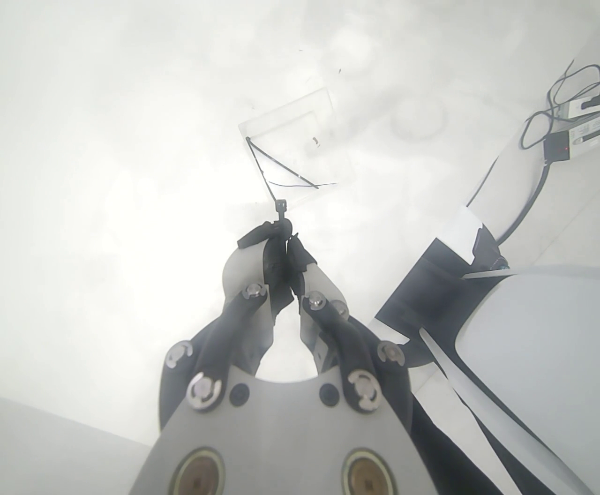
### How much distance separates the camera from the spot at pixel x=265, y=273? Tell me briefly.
It's about 108 millimetres away.

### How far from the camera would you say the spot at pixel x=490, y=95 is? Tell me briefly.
It's roughly 258 millimetres from the lens.

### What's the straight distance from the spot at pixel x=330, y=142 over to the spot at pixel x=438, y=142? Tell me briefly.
Straight line: 140 millimetres.

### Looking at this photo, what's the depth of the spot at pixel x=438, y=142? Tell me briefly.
262 millimetres from the camera.

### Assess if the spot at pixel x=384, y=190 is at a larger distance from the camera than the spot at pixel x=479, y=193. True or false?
false

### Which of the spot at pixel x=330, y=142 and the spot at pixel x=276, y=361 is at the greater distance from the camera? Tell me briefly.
The farther one is the spot at pixel x=276, y=361.

